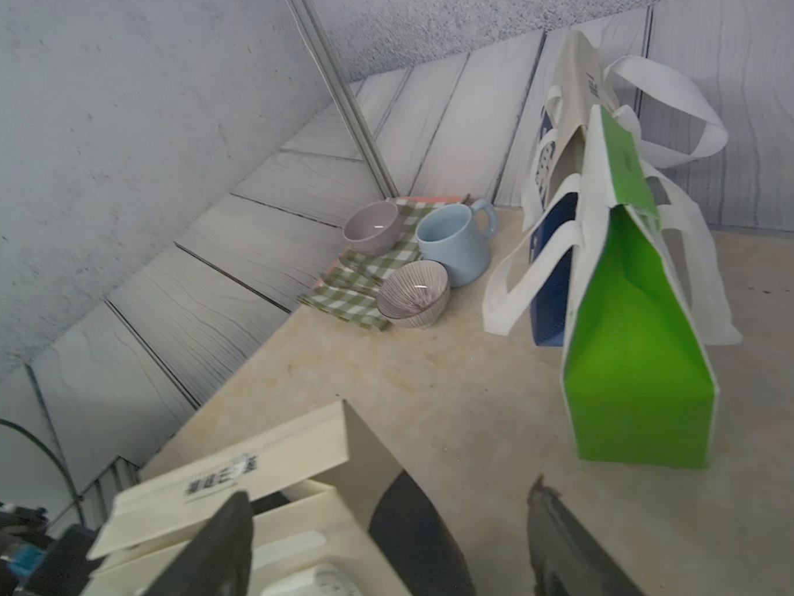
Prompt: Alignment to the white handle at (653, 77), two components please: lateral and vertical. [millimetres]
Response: right: 233 / up: 79

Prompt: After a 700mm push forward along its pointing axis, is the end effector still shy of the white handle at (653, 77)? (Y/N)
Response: N

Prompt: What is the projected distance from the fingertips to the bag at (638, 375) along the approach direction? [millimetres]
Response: 160

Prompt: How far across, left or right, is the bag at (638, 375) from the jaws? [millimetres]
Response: right: 174

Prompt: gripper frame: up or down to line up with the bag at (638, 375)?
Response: down

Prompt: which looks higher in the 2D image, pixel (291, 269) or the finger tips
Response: pixel (291, 269)

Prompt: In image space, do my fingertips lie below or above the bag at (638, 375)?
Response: below

